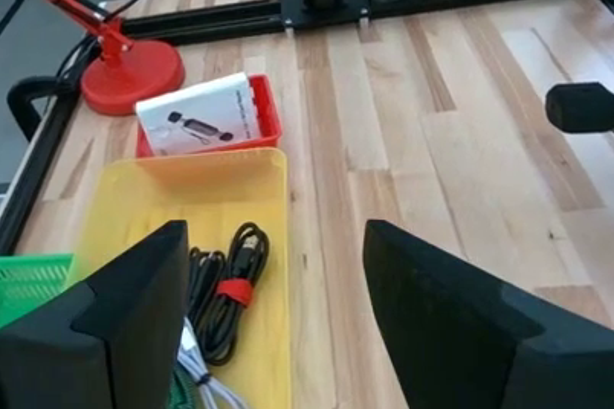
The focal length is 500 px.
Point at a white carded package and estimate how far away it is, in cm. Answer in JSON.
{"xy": [196, 119], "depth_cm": 51.4}
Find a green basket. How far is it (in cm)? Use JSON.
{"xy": [6, 284], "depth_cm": 46.9}
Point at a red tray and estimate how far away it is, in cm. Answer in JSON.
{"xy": [271, 130], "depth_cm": 53.9}
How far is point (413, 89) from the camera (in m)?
0.60
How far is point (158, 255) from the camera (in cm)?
8.5
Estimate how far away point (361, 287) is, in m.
0.43
